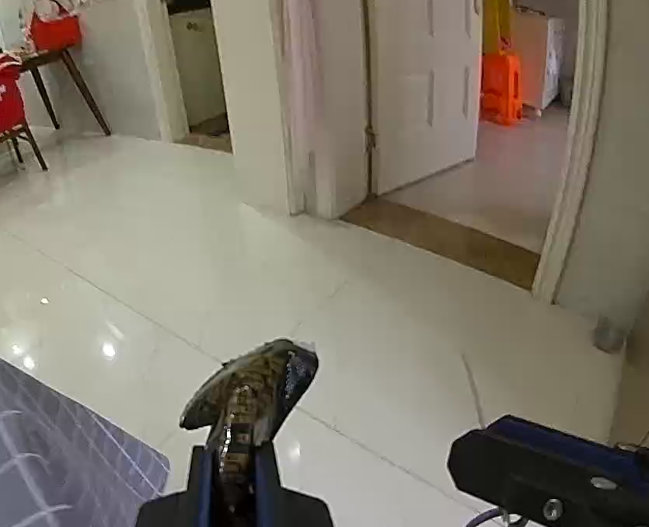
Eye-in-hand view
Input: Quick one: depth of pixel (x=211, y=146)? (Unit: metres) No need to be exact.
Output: 2.6 metres
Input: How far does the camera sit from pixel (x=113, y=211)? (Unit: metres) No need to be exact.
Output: 2.0 metres
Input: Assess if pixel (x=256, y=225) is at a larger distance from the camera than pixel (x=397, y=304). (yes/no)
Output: Yes
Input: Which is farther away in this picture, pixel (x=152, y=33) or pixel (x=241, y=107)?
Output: Pixel (x=152, y=33)
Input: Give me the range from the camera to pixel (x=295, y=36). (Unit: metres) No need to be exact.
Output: 1.4 metres
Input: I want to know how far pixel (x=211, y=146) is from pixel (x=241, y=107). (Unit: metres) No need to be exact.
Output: 0.9 metres
